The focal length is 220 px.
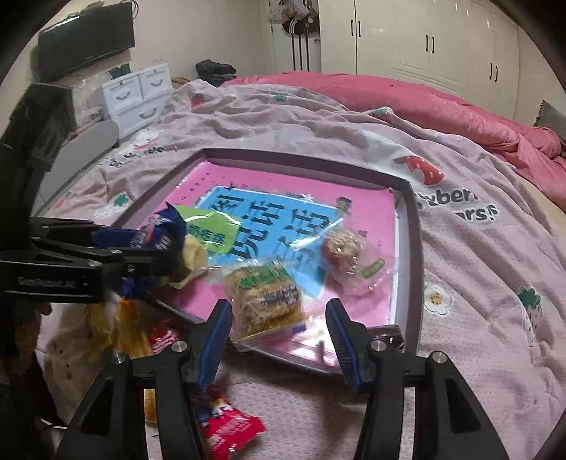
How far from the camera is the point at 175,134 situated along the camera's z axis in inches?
15.32

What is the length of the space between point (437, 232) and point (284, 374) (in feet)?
0.691

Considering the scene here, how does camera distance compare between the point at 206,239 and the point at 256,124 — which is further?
the point at 256,124

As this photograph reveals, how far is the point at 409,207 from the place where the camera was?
20.5cm

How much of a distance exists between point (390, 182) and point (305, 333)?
0.203m

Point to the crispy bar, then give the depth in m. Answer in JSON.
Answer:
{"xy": [265, 297], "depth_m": 0.136}

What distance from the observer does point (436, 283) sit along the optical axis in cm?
16.1

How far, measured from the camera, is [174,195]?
265 mm

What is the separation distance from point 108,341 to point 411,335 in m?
0.234

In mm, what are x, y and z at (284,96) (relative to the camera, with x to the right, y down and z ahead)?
(11, -390, 462)

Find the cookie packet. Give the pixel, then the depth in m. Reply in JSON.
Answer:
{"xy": [159, 233], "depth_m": 0.146}

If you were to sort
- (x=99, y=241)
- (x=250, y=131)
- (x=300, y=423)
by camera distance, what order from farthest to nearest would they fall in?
(x=250, y=131), (x=99, y=241), (x=300, y=423)

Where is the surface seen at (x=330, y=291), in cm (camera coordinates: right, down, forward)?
(3.9, 3.5, 16.7)

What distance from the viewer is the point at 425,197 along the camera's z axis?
0.235m

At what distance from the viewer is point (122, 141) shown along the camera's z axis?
967 mm

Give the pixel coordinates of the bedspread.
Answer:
(477, 283)

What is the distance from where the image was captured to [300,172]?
0.275m

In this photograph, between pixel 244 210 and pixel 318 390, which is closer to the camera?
pixel 318 390

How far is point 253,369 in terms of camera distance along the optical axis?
0.132 meters

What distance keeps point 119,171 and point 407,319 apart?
48.1cm
